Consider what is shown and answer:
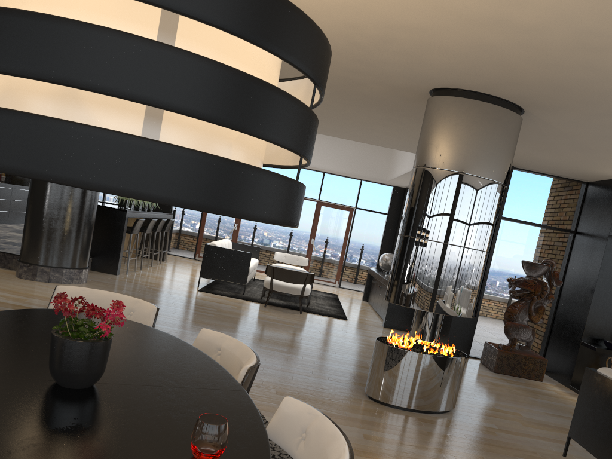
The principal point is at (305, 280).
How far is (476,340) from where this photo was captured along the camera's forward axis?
7.60 metres

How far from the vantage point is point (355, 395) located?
186 inches

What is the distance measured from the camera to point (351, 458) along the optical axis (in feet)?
4.92

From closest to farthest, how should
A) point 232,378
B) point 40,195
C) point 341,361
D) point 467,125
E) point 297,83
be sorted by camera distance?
1. point 297,83
2. point 232,378
3. point 467,125
4. point 341,361
5. point 40,195

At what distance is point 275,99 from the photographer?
631 mm

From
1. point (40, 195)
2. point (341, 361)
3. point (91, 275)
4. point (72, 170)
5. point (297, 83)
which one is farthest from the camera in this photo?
point (91, 275)

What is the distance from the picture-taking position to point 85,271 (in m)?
7.35

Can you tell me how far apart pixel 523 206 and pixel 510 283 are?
1.19 metres

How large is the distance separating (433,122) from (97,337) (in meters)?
3.53

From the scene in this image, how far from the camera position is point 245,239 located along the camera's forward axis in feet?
49.1

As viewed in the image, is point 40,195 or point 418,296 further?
point 40,195

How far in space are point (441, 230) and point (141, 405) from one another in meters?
3.30

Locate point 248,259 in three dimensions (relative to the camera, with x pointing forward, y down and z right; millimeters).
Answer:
(8972, -347, -971)

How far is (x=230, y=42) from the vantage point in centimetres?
65

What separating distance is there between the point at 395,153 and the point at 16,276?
816 cm

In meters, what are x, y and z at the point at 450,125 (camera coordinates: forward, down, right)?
(4.33, -1.27, 1.19)

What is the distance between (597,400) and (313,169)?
9882 mm

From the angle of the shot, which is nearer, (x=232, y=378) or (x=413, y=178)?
(x=232, y=378)

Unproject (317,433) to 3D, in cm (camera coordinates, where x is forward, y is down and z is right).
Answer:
(173, 50, 4)

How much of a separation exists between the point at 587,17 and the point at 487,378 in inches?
181

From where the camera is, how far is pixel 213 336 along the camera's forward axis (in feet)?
8.69

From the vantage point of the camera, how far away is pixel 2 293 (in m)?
5.89

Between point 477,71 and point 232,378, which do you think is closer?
point 232,378
